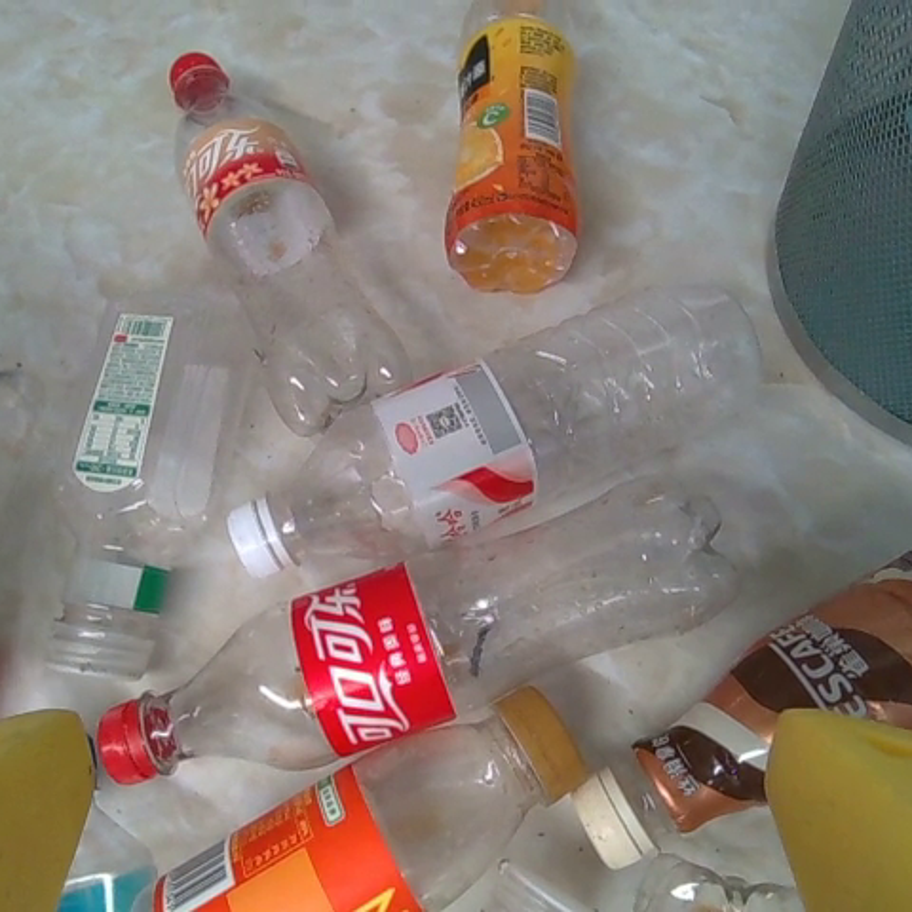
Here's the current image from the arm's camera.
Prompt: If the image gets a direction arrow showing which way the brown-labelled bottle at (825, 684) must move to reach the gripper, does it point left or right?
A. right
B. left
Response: B. left

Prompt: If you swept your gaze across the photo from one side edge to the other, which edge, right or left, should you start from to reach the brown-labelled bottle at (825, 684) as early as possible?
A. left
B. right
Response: B. right

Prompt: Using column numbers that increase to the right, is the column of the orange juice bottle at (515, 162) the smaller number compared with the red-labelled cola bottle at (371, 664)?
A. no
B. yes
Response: A. no

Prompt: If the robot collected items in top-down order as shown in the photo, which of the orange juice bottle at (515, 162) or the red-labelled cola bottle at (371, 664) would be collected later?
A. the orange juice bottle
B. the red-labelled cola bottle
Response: B. the red-labelled cola bottle

